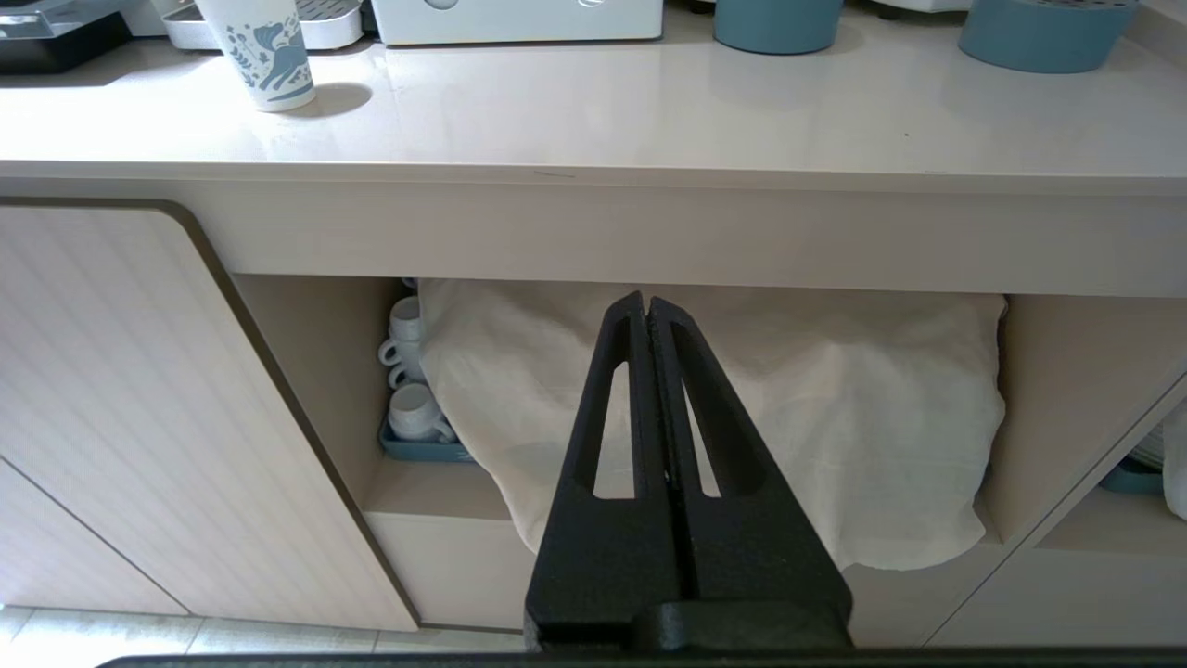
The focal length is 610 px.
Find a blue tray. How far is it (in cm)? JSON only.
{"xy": [405, 451], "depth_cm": 83.8}
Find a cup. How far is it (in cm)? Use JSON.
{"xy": [253, 26], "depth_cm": 46.1}
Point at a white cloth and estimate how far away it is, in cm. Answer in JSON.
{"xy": [859, 367], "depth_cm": 69.2}
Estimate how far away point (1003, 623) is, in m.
0.88
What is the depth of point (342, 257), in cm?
50.9
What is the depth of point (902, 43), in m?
0.60
